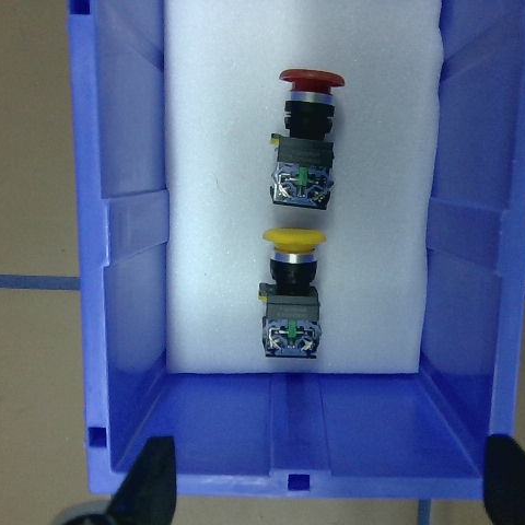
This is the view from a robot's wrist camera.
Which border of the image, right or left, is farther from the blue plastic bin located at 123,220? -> right
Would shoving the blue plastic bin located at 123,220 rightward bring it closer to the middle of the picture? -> yes
